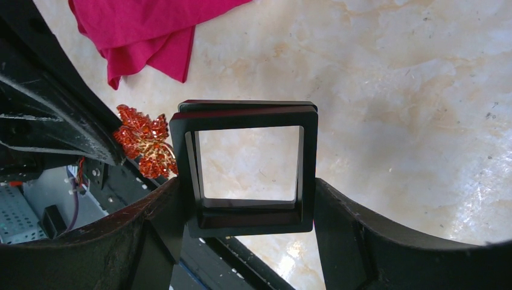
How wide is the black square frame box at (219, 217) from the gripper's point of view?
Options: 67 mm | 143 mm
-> 67 mm
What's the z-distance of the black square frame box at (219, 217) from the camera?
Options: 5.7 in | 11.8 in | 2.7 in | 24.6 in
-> 5.7 in
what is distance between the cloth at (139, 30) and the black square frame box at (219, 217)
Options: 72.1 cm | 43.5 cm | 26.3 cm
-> 26.3 cm
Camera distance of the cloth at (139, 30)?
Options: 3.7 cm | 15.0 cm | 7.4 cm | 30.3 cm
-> 30.3 cm
